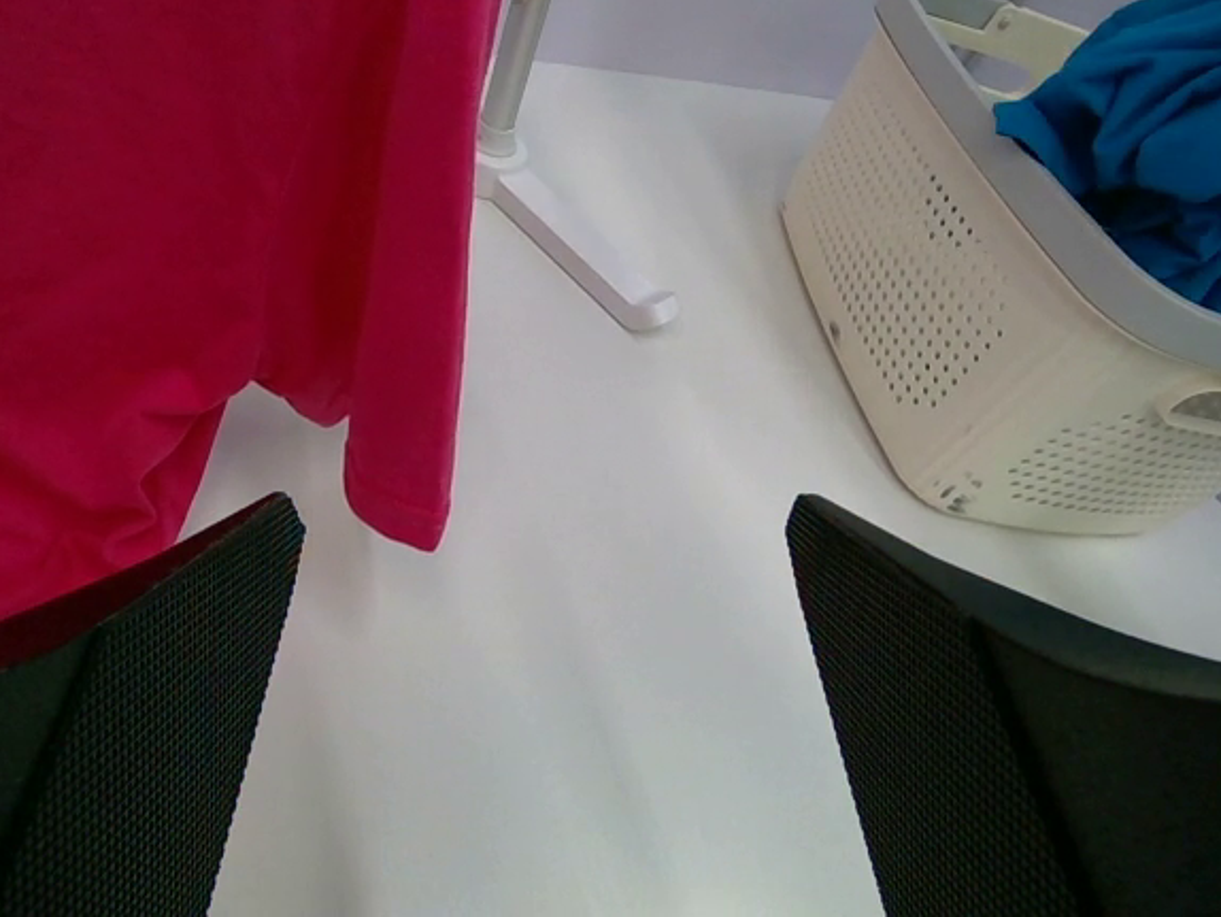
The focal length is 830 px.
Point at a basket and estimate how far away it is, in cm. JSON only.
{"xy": [1036, 386], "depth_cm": 43.9}
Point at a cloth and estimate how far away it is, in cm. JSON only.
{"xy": [177, 124], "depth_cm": 24.3}
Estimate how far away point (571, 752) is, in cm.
35.3
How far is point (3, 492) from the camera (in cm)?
32.4
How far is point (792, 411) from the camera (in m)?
0.542
